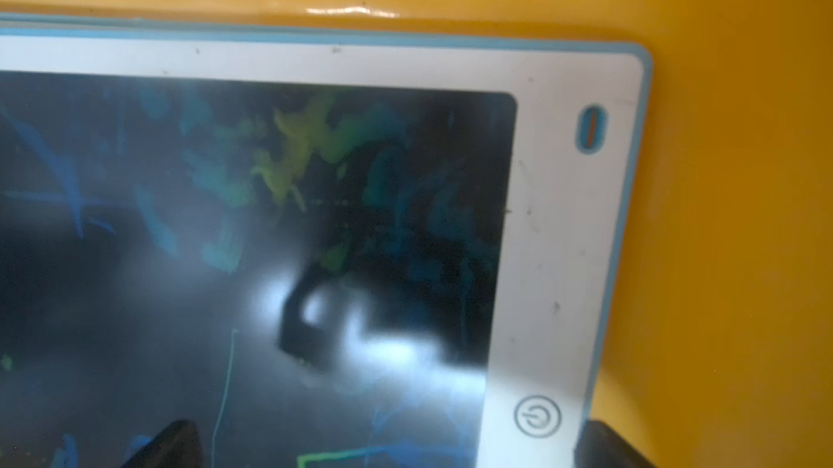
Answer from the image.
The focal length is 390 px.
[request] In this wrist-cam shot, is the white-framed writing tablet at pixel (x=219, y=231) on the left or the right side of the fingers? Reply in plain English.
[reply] The white-framed writing tablet at pixel (x=219, y=231) is positioned to the gripper's left.
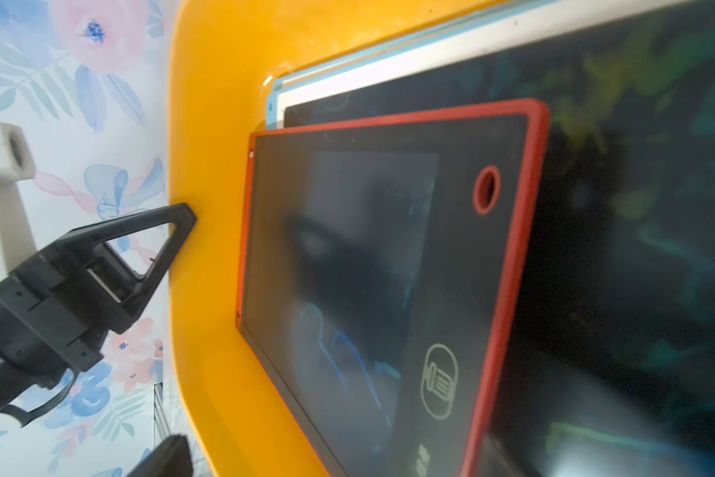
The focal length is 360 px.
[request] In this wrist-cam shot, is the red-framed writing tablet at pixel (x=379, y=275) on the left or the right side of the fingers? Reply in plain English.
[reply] The red-framed writing tablet at pixel (x=379, y=275) is positioned to the gripper's right.
